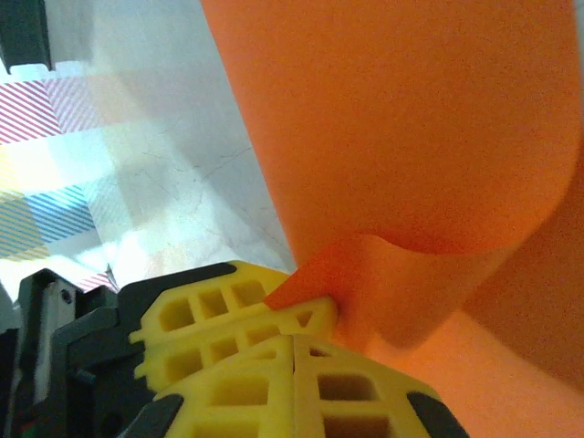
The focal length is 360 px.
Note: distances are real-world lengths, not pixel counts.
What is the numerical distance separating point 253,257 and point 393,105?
0.106m

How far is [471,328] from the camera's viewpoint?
0.294 ft

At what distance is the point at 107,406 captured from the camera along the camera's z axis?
0.319ft

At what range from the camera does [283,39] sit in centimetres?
10.7

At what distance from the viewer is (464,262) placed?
0.084m

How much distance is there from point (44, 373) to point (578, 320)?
14.2 centimetres

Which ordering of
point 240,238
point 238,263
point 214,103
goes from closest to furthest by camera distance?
point 238,263, point 214,103, point 240,238

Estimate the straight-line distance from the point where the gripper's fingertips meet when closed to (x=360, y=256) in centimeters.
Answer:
3.7

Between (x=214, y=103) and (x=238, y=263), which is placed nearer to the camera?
(x=238, y=263)

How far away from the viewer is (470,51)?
0.069m

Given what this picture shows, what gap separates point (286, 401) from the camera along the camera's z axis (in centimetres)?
6.1

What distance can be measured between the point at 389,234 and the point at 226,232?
0.105m

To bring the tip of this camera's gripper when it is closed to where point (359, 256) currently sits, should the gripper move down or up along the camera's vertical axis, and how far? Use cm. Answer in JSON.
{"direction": "up", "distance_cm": 2.4}

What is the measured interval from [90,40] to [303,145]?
23.3 cm

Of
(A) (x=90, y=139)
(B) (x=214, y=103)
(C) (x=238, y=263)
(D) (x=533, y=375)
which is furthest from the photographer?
(A) (x=90, y=139)

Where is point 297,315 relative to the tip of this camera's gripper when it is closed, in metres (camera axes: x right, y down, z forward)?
(0.001, -0.005, 0.022)

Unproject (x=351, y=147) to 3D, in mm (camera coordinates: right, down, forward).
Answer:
(18, -20, 101)

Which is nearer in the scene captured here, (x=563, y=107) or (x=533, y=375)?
(x=563, y=107)

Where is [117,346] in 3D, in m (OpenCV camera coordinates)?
(-0.050, 0.037, 0.104)

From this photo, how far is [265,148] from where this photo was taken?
0.436ft

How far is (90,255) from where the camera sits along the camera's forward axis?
0.662m

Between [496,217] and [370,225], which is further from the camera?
[370,225]

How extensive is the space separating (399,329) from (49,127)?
666 mm

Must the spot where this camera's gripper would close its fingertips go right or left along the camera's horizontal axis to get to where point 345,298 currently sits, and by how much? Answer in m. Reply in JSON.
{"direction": "right", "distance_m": 0.018}

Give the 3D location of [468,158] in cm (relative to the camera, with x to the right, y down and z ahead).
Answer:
(3.9, -1.3, 7.6)

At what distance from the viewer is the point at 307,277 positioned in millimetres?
116

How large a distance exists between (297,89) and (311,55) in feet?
0.039
